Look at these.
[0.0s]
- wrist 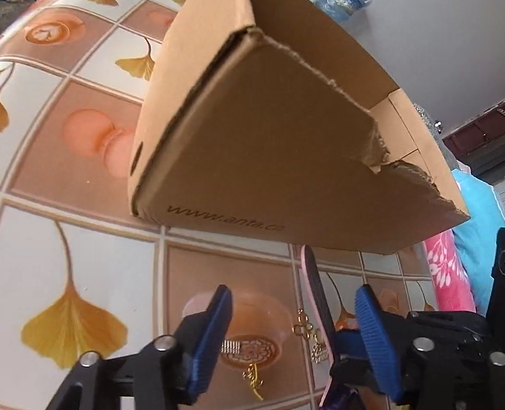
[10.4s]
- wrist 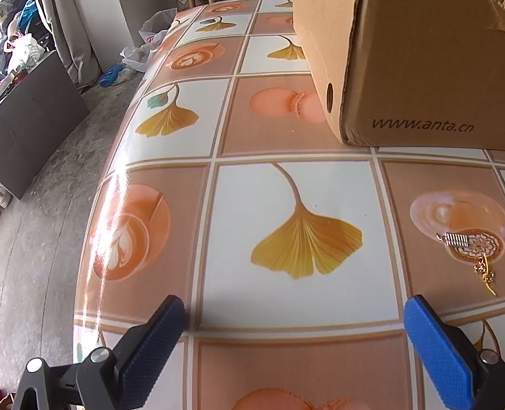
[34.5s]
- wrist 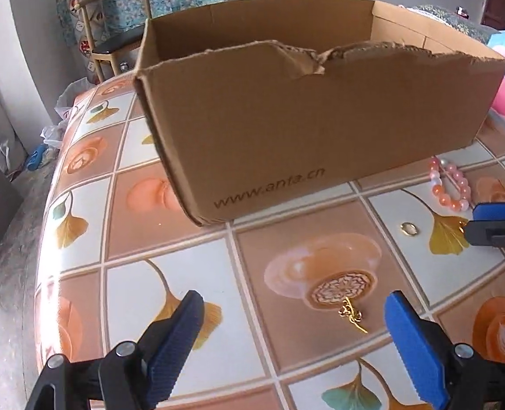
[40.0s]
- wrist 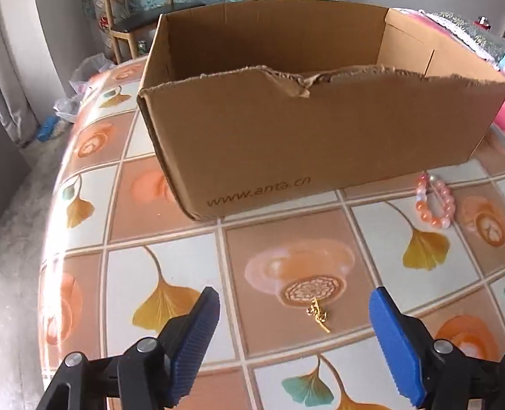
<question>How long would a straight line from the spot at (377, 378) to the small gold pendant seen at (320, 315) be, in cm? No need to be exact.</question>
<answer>Close to 6 centimeters.</answer>
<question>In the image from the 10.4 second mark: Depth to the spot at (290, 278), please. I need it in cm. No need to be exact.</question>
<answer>I'd estimate 12 centimeters.</answer>
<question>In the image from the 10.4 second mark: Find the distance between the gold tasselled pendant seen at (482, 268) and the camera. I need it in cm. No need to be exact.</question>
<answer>About 10 centimeters.</answer>
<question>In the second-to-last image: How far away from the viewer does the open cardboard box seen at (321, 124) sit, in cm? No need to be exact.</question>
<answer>Roughly 14 centimeters.</answer>
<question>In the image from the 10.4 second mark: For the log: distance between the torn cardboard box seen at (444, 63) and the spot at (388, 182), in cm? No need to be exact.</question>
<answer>Around 7 centimeters.</answer>
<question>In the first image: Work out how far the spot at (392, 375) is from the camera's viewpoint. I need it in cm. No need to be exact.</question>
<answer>The camera is 6 centimeters from the spot at (392, 375).</answer>
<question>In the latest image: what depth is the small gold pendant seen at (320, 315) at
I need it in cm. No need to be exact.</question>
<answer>Depth: 15 centimeters.</answer>
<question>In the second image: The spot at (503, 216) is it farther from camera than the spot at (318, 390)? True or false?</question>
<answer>True.</answer>
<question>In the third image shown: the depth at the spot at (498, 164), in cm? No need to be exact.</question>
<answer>It's about 20 centimeters away.</answer>
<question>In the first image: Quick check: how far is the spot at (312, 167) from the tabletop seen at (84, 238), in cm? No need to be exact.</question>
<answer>Best guess: 11 centimeters.</answer>
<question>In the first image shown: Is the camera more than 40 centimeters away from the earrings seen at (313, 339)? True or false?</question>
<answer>False.</answer>
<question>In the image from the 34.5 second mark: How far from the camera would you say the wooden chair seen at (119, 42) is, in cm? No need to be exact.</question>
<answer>Estimated at 94 centimeters.</answer>
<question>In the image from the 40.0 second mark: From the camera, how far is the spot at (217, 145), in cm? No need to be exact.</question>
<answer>It's roughly 15 centimeters from the lens.</answer>
